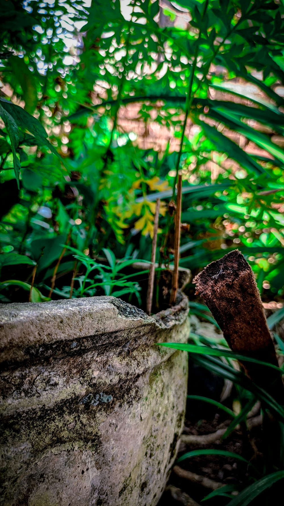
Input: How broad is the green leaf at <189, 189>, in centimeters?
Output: 2.7
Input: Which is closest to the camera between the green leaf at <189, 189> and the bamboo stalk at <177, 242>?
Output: bamboo stalk
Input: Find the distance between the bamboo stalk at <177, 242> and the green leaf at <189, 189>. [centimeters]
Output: 21.7
